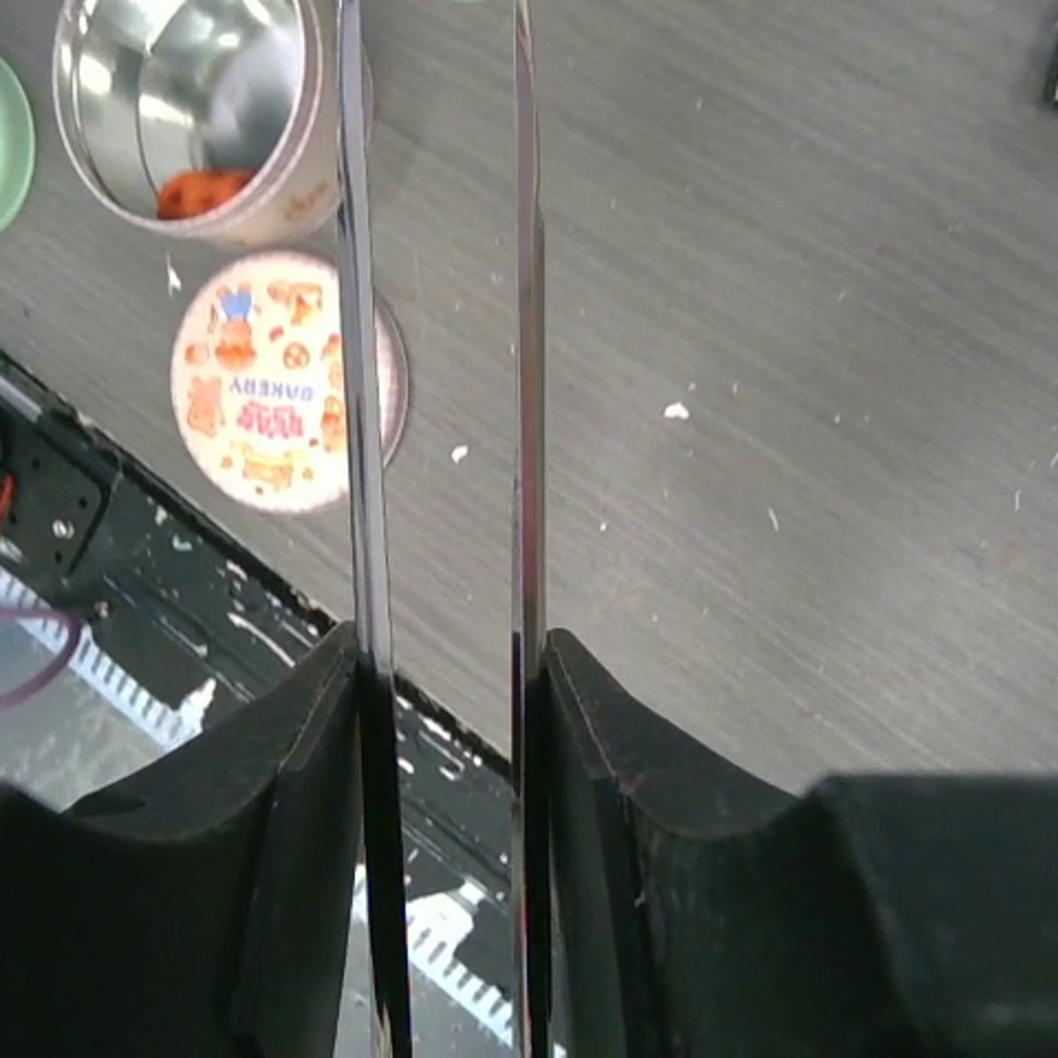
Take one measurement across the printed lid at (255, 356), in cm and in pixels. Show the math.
Real size ~ 12.9 cm
Opposite edges: (250, 257), (264, 510)
Size in the image = sqrt((264 - 250)**2 + (510 - 257)**2) = 253 px
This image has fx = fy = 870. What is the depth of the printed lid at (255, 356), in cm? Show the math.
Depth = focal length * real size / size in the image = 870 * 12.9 / 253 = 44.4 cm
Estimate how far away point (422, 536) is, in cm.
44.6
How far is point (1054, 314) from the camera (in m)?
0.339
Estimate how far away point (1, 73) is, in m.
0.479
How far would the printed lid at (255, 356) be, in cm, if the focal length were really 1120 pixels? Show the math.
Depth = focal length * real size / size in the image = 1120 * 12.9 / 253 = 57.1 cm
